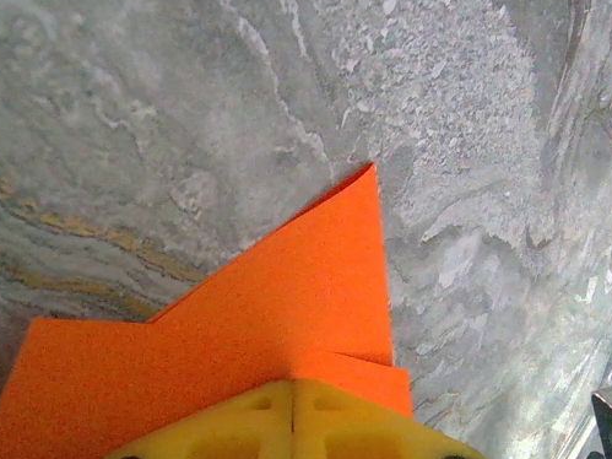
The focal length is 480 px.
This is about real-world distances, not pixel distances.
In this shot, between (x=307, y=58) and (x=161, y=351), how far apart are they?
0.158ft

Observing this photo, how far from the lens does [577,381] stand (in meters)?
0.405

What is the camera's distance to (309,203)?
0.083 metres

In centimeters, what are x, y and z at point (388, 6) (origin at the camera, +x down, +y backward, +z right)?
(-3.9, -8.3, 1.4)

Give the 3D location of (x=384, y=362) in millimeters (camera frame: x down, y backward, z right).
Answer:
(32, -118, 19)

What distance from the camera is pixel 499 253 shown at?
0.165 m

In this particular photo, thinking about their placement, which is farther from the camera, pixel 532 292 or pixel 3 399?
pixel 532 292

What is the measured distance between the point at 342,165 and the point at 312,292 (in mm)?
24

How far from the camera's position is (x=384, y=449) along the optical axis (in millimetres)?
71

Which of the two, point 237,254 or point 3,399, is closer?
point 3,399

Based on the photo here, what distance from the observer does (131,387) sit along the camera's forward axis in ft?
0.213

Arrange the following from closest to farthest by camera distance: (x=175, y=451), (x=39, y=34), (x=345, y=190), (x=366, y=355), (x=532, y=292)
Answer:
(x=39, y=34)
(x=175, y=451)
(x=345, y=190)
(x=366, y=355)
(x=532, y=292)

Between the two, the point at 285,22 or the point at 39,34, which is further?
the point at 285,22

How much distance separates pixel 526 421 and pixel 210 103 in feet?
0.981

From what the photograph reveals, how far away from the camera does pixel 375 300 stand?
0.347 ft

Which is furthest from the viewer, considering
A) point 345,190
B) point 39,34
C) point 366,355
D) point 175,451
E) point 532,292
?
point 532,292

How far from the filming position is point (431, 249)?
12.4 cm

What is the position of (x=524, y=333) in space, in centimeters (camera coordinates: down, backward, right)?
(4.7, -22.3, 9.9)

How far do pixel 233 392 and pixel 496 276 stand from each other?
118 millimetres

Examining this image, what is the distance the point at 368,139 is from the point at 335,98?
0.013 metres

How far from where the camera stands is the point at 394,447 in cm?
6.9

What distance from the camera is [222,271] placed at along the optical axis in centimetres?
7.1

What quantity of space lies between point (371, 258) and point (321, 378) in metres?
0.027
